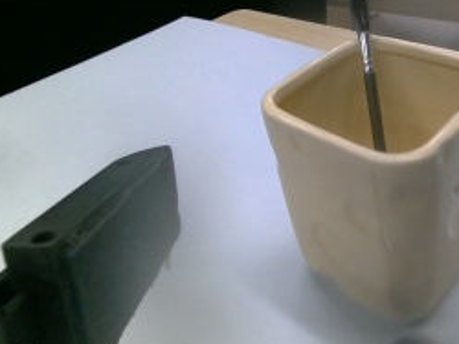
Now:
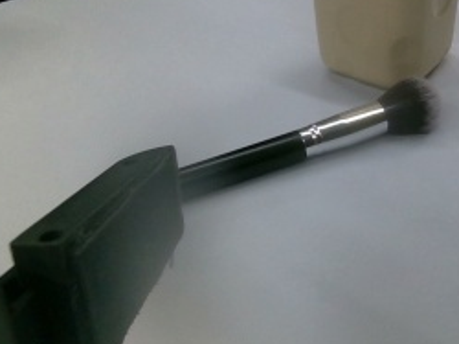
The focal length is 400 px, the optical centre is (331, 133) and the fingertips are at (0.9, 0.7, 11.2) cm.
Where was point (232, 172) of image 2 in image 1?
out of view
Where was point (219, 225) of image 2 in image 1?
out of view
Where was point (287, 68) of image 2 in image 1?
[264, 251]
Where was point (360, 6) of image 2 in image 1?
[341, 232]
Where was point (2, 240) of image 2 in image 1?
out of view
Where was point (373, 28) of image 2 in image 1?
[361, 261]
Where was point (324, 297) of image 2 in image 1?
out of view
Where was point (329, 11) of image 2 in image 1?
[303, 218]
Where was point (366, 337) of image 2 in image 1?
out of view
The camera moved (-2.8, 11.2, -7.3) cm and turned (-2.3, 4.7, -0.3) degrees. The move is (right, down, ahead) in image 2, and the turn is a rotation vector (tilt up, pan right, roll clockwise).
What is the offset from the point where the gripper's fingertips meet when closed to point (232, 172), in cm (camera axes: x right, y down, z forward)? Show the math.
Same point in image 1: out of view, so can't triangulate
Depth by eye ≈ 21.2 cm
Right of the camera = (x − centre x) × depth / focal length = (232 − 331) × 21.2 / 400 = -5.2 cm
Down from the camera = (y − centre y) × depth / focal length = (172 − 133) × 21.2 / 400 = 2.1 cm
From the fingertips = (right, down, depth) − fingertips = (-5.2, 2.1, 21.2) − (0.9, 0.7, 11.2) = (-6.1, 1.4, 10.0) cm
Between the fingers? no
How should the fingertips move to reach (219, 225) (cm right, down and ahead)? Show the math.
Same point in image 1: out of view, so can't triangulate
Depth by eye ≈ 19.8 cm
Right of the camera = (x − centre x) × depth / focal length = (219 − 331) × 19.8 / 400 = -5.5 cm
Down from the camera = (y − centre y) × depth / focal length = (225 − 133) × 19.8 / 400 = 4.6 cm
From the fingertips = (right, down, depth) − fingertips = (-5.5, 4.6, 19.8) − (0.9, 0.7, 11.2) = (-6.4, 3.9, 8.6) cm
Between the fingers? no
